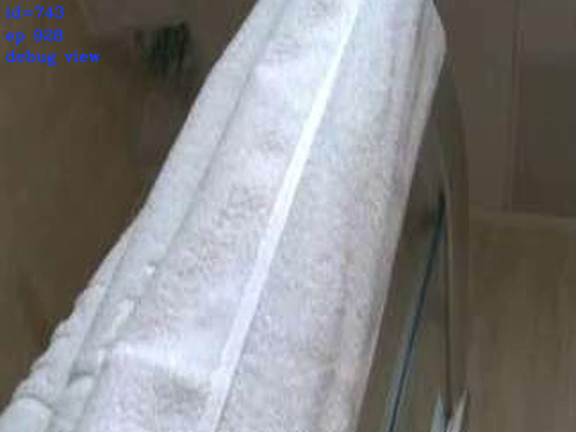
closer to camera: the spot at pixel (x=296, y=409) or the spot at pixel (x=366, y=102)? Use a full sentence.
Looking at the spot at pixel (x=296, y=409) and the spot at pixel (x=366, y=102), the camera sits closer to the spot at pixel (x=296, y=409).
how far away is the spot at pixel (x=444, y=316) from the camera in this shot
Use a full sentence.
The camera's distance to the spot at pixel (x=444, y=316) comes out to 89.5 centimetres.
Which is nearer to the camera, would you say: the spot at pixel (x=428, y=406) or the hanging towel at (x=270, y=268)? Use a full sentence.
Between the spot at pixel (x=428, y=406) and the hanging towel at (x=270, y=268), the one closer to the camera is the hanging towel at (x=270, y=268).
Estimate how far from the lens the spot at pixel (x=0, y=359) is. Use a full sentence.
The estimated depth of the spot at pixel (x=0, y=359) from the camera is 112.6 centimetres.
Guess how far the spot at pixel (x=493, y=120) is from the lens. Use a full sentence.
The spot at pixel (x=493, y=120) has a depth from the camera of 114.8 centimetres.
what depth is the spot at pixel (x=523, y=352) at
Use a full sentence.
The z-distance from the camera to the spot at pixel (x=523, y=352) is 107.2 centimetres.
